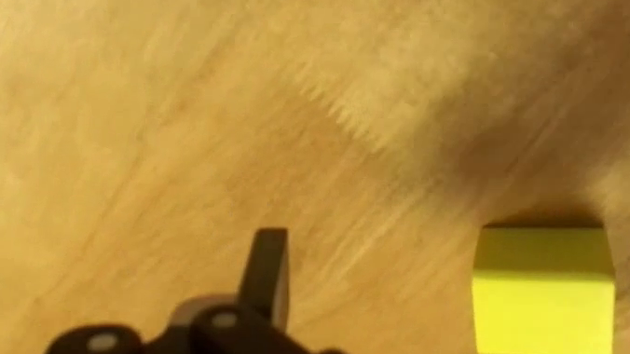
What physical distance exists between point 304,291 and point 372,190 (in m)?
0.049

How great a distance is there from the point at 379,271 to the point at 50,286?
0.423ft

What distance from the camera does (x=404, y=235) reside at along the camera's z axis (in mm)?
204

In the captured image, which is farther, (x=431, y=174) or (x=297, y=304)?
(x=297, y=304)

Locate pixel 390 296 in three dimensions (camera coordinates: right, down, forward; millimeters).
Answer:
(24, 38, 219)

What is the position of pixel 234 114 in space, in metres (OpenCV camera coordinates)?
(-0.023, -0.018, 0.197)

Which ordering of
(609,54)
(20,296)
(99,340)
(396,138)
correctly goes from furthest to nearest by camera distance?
(20,296)
(396,138)
(609,54)
(99,340)

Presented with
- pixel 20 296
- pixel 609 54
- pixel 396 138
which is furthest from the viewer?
pixel 20 296

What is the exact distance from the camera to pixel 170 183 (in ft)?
0.716

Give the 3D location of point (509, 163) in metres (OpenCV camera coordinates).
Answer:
(0.052, -0.004, 0.182)

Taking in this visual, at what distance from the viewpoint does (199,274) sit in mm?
236

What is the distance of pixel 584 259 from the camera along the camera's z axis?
16.9 cm

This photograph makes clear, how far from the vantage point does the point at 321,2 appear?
17.2cm

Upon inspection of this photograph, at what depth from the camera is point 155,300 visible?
0.820 ft

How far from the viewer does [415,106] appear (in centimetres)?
18.1

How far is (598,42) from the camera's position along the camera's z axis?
0.159 m

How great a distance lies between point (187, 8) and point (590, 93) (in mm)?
106

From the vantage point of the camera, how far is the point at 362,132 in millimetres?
189

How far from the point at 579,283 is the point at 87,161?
153 mm

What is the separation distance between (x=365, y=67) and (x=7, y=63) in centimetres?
11.0

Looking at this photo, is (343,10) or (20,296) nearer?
(343,10)

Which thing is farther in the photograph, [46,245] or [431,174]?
[46,245]

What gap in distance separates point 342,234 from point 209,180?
44 millimetres
